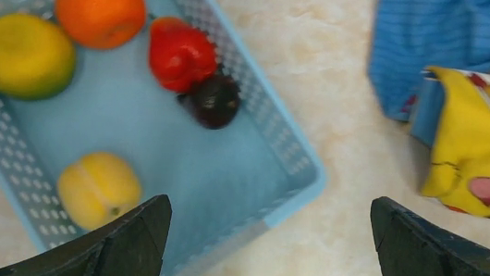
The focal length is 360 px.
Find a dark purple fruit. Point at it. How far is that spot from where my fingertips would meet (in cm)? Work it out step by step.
Where the fingertips would meet: pixel (271, 206), depth ~ 14.9 cm
Dark purple fruit: pixel (212, 101), depth ~ 32.7 cm
Ahead = object depth - fingertip depth = 32.7 - 14.9 = 17.8 cm
Right of the fingertips ~ -5.3 cm
Down from the fingertips ~ -7.2 cm
Straight-line distance = sqrt(ahead**2 + right**2 + down**2) = sqrt(17.8**2 + (-5.3)**2 + (-7.2)**2) = 19.9 cm
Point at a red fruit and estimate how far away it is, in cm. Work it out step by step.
Position in the image: (183, 57)
Edges: (183, 21), (183, 93)
Size in pixels = 93 - 21 = 72 px
Real size ~ 6.6 cm
Depth = focal length * real size / size in pixels = 360 * 6.6 / 72 = 33.0 cm
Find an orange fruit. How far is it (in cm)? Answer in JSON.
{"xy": [101, 11], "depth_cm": 30.5}
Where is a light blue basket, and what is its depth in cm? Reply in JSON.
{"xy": [234, 180], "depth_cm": 35.7}
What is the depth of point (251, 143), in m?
0.37
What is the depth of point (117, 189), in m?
0.29
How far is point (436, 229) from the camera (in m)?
0.11
